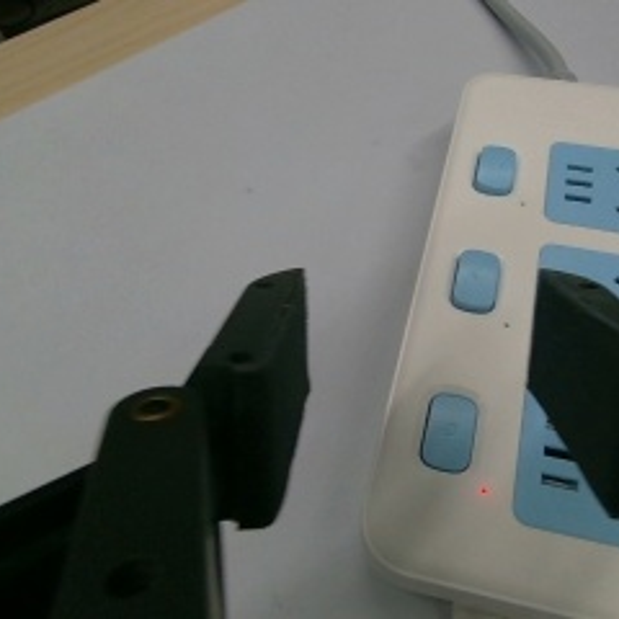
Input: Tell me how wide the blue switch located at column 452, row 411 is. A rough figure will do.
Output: ~1 centimetre
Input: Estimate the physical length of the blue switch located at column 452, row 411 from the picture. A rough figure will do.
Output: ~2 centimetres
